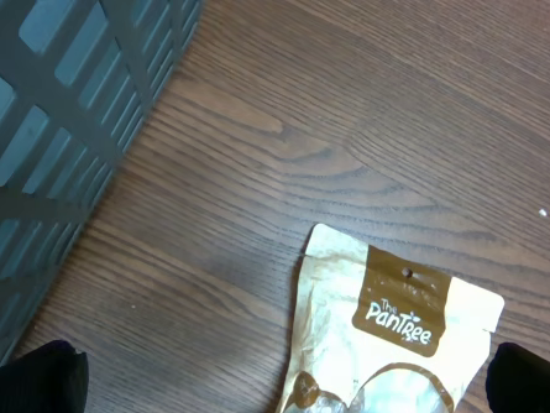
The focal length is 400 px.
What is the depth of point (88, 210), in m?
0.250
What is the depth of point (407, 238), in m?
0.304
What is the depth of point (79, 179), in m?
0.203
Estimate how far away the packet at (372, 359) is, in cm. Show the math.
Physical size ≈ 13.2 cm
Opposite edges: (293, 334), (465, 388)
Size in the image = sqrt((465 - 293)^2 + (388 - 334)^2) = 180 px
Distance = focal length * physical size / size in the image = 400 * 13.2 / 180 = 29.3 cm
